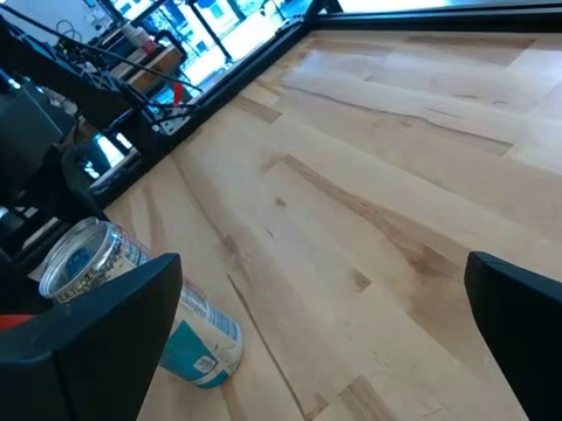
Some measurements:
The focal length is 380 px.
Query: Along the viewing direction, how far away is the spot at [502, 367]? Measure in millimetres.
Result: 90
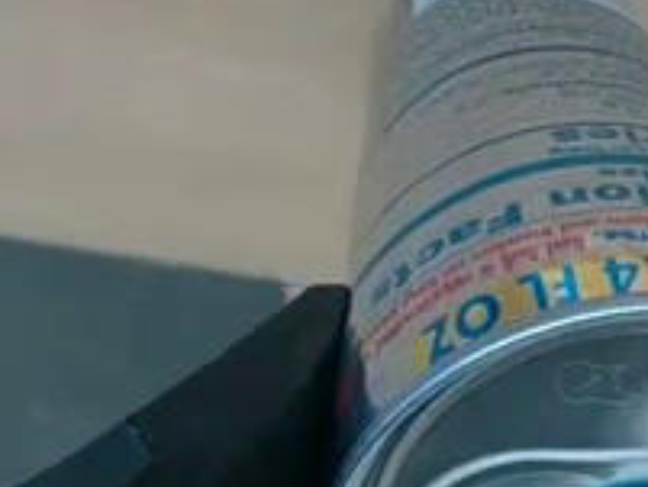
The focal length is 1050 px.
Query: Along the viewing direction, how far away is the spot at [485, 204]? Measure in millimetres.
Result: 93
